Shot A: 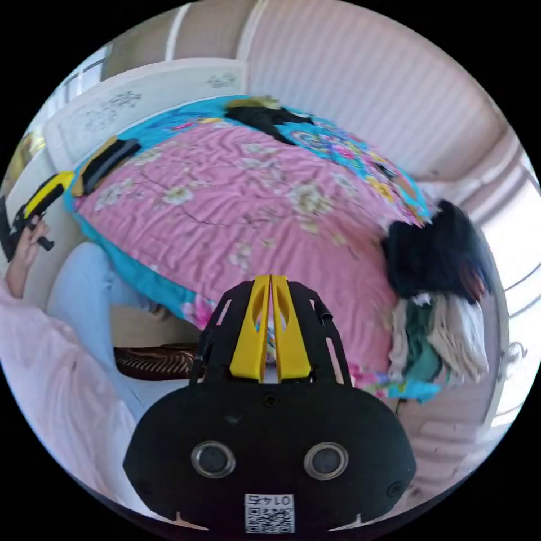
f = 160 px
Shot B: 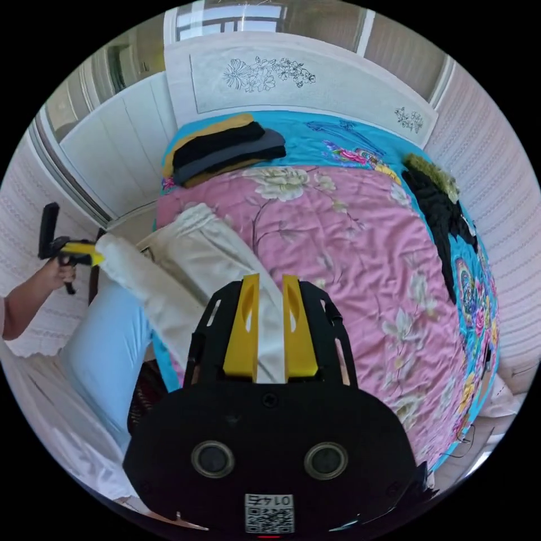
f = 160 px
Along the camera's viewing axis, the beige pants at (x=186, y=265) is 27.1 cm out.
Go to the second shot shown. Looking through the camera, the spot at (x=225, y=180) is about 37.4 cm away.
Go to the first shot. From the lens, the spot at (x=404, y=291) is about 40.2 cm away.
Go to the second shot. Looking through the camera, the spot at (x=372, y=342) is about 28.0 cm away.
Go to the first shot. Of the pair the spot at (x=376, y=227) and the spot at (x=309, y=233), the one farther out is the spot at (x=376, y=227).
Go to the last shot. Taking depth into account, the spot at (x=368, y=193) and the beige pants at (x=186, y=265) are 54.3 cm apart.
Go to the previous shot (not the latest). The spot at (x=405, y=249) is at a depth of 39.2 cm.
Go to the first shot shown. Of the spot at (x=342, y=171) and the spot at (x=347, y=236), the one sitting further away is the spot at (x=342, y=171).
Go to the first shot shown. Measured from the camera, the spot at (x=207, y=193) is 41.3 cm away.
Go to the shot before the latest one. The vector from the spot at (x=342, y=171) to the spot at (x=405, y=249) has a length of 52.3 cm.
